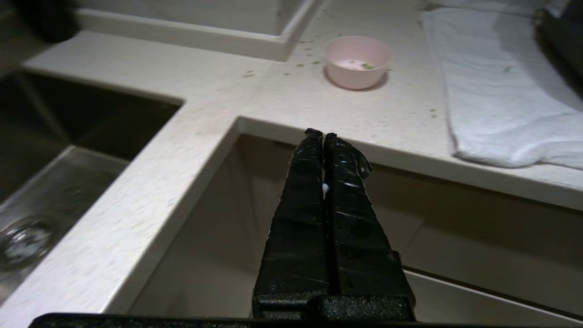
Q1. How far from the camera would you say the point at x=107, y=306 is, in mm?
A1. 286 mm

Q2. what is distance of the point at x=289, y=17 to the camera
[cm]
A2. 58.9 cm

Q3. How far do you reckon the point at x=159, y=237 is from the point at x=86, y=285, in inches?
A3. 3.2 in

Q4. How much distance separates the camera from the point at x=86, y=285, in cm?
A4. 29.9 cm

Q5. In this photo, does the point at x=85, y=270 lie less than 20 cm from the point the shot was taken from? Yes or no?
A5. no

